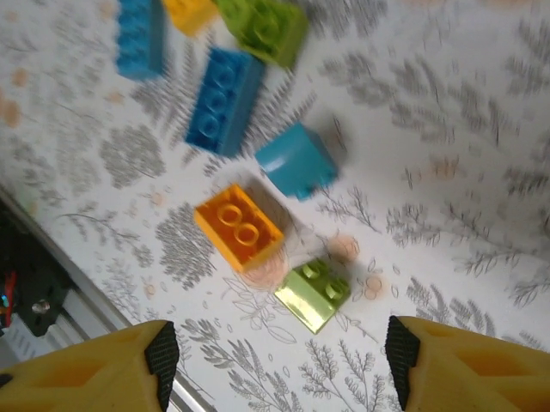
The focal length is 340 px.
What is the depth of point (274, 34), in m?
0.19
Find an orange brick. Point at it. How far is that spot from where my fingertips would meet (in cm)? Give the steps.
Where the fingertips would meet: at (281, 333), depth ≈ 9.3 cm
Orange brick: at (239, 225), depth ≈ 20.1 cm
Forward = object depth - fingertip depth = 20.1 - 9.3 = 10.8 cm
Right of the fingertips ≈ -2.4 cm
Down from the fingertips ≈ -2.4 cm
Straight-line distance = √(forward² + right² + down²) = √(10.8² + (-2.4)² + (-2.4)²) = 11.3 cm
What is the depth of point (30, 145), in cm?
33.3
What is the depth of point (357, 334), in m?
0.20
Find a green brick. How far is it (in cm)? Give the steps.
Position in the image: (314, 294)
Edge pixels: (291, 271), (336, 311)
Size in pixels = √((336 - 291)² + (311 - 271)²) = 60 px
Real size ≈ 3.0 cm
Distance from the camera = focal length · real size / size in pixels = 340 · 3.0 / 60 = 17.0 cm
